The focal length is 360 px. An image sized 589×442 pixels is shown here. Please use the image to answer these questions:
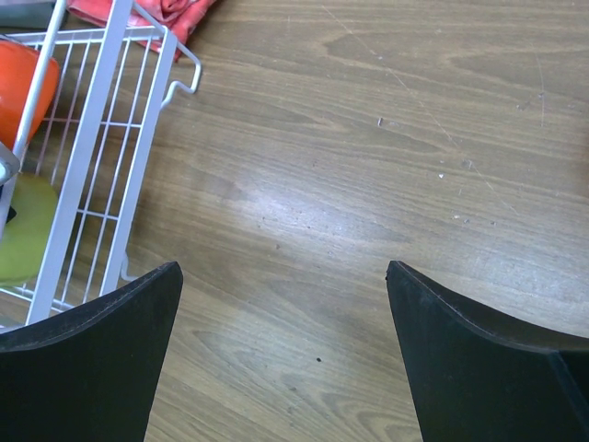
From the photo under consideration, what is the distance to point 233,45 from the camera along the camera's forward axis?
0.354 m

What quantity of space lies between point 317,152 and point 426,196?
0.096 meters

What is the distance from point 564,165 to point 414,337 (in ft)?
0.691

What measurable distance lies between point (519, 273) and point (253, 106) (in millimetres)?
257

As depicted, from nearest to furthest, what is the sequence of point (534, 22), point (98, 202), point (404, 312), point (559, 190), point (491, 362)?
point (491, 362) → point (404, 312) → point (559, 190) → point (534, 22) → point (98, 202)

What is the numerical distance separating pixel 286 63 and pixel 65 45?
30.2cm

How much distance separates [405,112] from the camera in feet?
0.943

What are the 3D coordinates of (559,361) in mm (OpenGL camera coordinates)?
(37, -20, -51)

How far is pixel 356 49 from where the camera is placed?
31.0cm

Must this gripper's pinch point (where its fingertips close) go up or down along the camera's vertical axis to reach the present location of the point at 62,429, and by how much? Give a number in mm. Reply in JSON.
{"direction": "down", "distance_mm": 24}

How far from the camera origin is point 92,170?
39.4 cm

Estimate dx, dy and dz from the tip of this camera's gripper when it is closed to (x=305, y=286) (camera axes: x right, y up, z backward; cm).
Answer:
(1.3, -3.2, -14.5)

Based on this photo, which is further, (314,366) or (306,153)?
(306,153)

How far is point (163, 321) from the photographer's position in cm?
12.9

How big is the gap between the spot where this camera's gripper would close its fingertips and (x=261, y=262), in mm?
163

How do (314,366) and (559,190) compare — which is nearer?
(559,190)

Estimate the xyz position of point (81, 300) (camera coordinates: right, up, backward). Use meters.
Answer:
(-0.224, -0.081, -0.372)

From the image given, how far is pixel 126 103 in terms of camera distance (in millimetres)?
391

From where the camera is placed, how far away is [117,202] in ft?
1.231

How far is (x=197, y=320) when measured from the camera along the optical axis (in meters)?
0.323

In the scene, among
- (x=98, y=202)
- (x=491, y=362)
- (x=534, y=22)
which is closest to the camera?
(x=491, y=362)

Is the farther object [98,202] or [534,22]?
[98,202]

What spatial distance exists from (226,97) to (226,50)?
50 mm

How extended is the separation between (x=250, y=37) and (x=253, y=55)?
0.021 meters

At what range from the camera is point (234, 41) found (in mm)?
354

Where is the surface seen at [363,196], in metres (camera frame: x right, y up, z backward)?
(0.053, 0.021, -0.289)

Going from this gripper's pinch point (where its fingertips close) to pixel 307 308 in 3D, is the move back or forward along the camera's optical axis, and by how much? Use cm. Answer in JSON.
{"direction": "forward", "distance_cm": 14.1}
